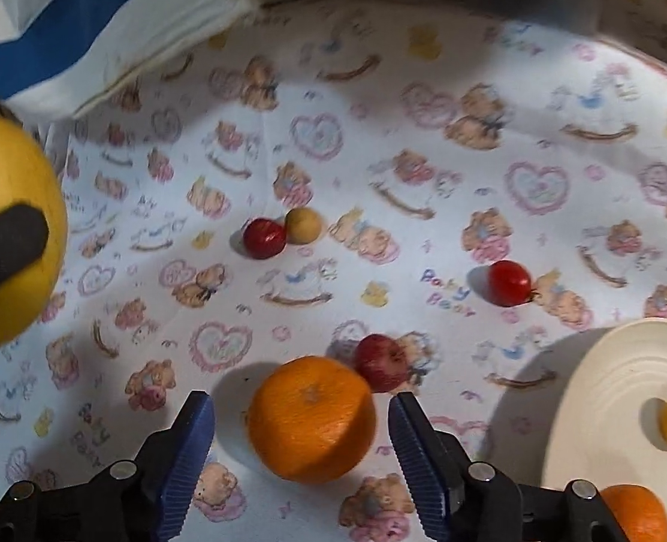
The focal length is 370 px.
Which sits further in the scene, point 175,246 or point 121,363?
point 175,246

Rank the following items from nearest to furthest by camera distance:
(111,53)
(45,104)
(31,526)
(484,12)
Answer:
(31,526)
(484,12)
(111,53)
(45,104)

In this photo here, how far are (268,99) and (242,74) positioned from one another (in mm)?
24

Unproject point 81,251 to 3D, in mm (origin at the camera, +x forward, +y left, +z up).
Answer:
(273, 223, 22)

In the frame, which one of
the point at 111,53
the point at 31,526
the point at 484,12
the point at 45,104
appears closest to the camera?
the point at 31,526

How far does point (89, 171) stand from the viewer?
311 mm

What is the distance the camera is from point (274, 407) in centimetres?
12.4

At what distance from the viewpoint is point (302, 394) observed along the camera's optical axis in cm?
12.6

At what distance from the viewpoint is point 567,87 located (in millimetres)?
130

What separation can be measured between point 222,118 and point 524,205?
20.4cm

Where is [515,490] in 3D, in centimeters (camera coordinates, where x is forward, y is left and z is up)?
(6.4, -4.2, -4.7)

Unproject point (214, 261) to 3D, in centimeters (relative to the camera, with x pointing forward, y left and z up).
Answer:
(24.0, 8.0, 0.7)

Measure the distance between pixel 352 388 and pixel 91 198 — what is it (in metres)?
0.358

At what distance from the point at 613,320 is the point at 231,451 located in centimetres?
23.0

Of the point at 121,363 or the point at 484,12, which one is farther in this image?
the point at 121,363

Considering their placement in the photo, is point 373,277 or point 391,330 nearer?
point 391,330

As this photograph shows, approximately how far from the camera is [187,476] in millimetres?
78

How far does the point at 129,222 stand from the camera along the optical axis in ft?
0.947

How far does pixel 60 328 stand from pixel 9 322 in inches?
6.34

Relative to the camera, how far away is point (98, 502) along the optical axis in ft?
0.176

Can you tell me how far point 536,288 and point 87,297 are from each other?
0.304 m

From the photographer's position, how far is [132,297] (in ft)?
0.730

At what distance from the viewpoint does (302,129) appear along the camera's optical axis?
218mm
